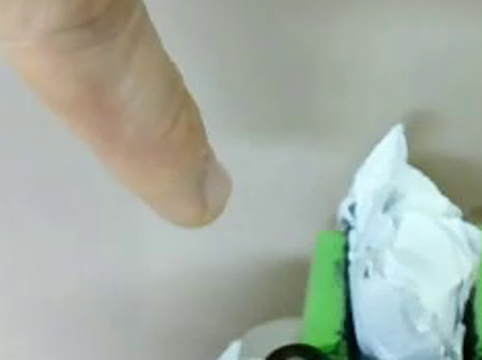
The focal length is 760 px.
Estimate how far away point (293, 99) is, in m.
0.163
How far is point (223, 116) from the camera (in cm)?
16.4
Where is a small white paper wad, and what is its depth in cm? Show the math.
Location: (404, 227)
Endpoints: (349, 285), (476, 272)
Size in pixels = sqrt((476 - 349)**2 + (285 - 272)**2) = 128 px
Real size ~ 2.2 cm
Depth = focal length * real size / size in pixels = 760 * 2.2 / 128 = 13.1 cm
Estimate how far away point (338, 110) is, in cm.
16.2
